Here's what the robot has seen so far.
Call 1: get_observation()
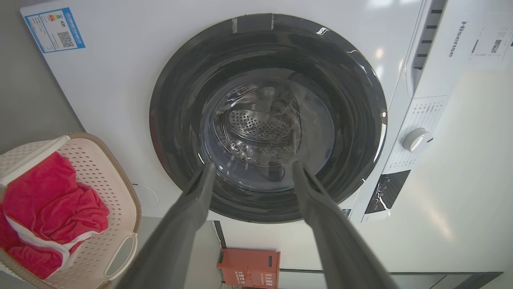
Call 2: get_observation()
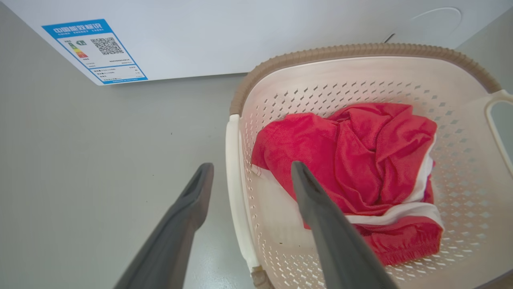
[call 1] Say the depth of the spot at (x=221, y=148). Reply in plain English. The distance from the camera to the spot at (x=221, y=148) comes out to 0.571 m.
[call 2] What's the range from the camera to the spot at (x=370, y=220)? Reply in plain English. By my estimate, the spot at (x=370, y=220) is 0.226 m from the camera.
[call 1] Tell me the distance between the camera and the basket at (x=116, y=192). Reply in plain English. Measured from the camera, the basket at (x=116, y=192) is 0.541 m away.
